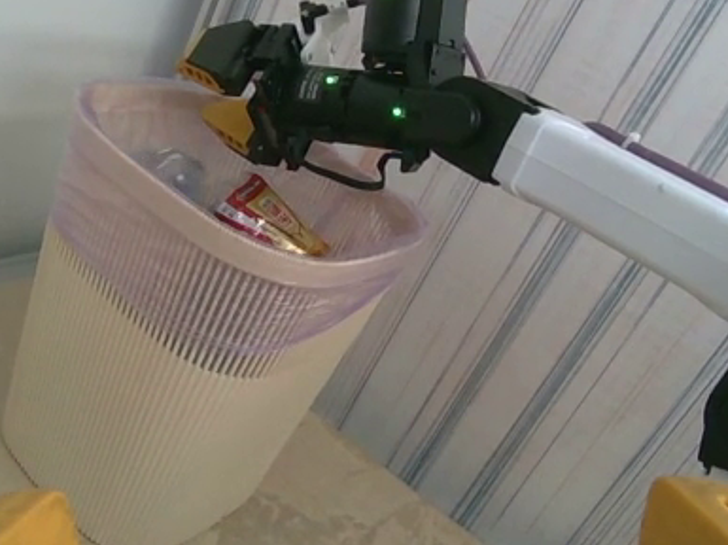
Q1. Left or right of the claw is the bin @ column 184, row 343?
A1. Left, judging by the image.

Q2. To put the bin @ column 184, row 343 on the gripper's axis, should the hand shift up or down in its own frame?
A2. Move down.

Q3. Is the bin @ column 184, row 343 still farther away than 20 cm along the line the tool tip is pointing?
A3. Yes.

